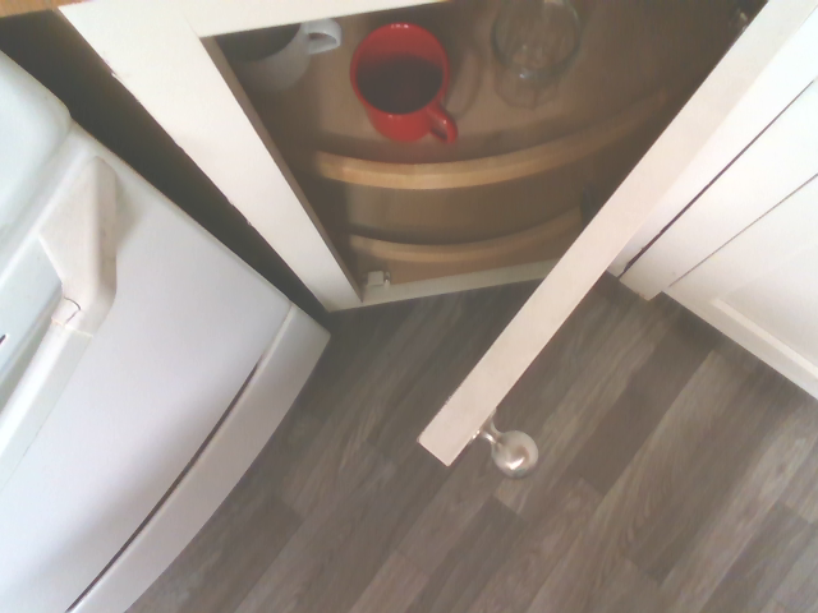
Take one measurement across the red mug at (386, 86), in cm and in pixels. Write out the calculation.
Actual size ~ 8.7 cm
Edges: (354, 91), (447, 79)
Size in the image = sqrt((447 - 354)**2 + (91 - 79)**2) = 94 px
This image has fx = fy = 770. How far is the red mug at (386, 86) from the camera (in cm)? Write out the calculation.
Depth = focal length * actual size / size in the image = 770 * 8.7 / 94 = 71.3 cm
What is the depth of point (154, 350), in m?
0.61
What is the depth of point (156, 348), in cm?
61.8
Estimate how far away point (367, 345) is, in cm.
116.0
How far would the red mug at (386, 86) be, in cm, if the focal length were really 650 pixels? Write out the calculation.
Depth = focal length * actual size / size in the image = 650 * 8.7 / 94 = 60.2 cm
